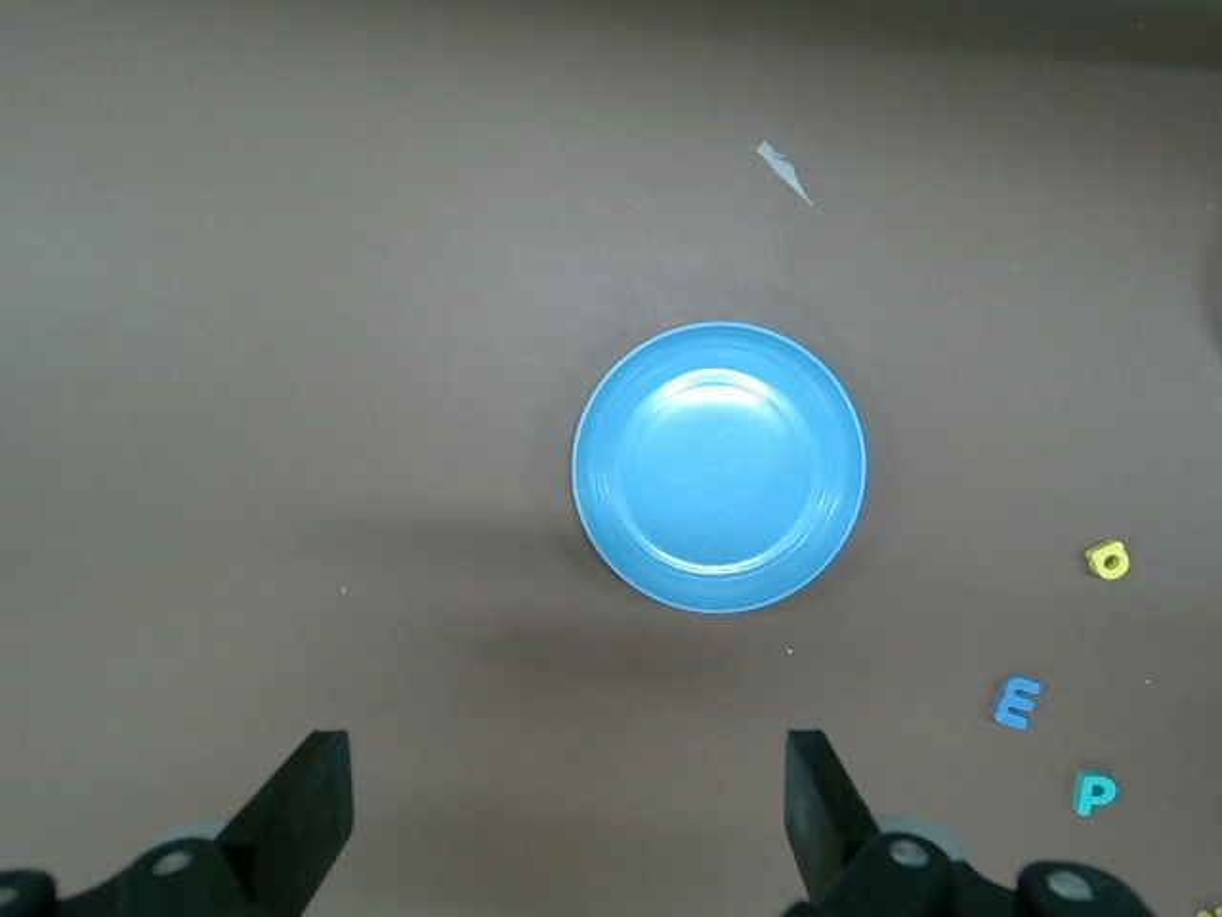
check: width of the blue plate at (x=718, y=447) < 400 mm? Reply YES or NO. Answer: YES
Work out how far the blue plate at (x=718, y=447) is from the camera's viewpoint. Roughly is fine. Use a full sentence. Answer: In camera coordinates, the blue plate at (x=718, y=447) has a depth of 517 mm.
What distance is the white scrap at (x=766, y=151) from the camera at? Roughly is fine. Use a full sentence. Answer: The distance between the camera and the white scrap at (x=766, y=151) comes out to 504 mm.
